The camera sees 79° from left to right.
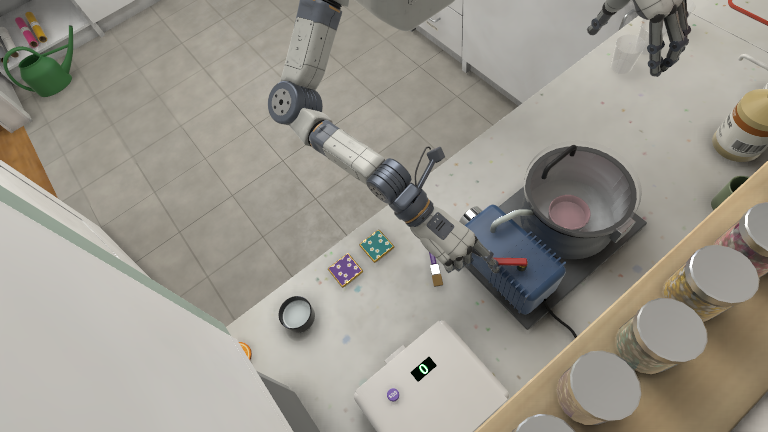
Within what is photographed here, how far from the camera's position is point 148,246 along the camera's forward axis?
222.6 centimetres

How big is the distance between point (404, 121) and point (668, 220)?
5.045 ft

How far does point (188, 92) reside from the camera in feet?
8.798

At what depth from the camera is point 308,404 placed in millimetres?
932

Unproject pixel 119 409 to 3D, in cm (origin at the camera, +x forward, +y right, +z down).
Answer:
(15.9, -9.0, 6.6)

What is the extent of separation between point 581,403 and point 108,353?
293mm

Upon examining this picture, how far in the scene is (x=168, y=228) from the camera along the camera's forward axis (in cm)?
226.0

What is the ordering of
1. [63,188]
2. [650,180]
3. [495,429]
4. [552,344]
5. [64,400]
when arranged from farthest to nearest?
1. [63,188]
2. [650,180]
3. [552,344]
4. [495,429]
5. [64,400]

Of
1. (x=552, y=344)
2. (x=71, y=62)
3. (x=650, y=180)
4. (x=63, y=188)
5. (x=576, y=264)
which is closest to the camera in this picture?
(x=552, y=344)

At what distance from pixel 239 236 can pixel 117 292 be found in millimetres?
2035

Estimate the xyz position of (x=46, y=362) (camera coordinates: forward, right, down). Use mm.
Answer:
(141, -102, 44)

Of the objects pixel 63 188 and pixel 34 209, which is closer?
pixel 34 209

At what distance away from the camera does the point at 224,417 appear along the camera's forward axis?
9.51 inches

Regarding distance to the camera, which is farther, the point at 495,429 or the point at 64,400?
the point at 495,429

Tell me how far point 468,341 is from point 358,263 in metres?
0.294

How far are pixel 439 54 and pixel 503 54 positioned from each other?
549 millimetres

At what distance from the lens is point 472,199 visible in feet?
3.608

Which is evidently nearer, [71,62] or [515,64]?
[515,64]

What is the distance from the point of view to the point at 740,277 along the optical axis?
35.0 centimetres

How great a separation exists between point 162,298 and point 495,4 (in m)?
1.981

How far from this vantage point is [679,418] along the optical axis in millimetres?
363

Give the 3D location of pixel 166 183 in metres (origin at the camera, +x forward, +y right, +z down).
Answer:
(2.391, -1.109, -0.166)

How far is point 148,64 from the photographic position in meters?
2.841
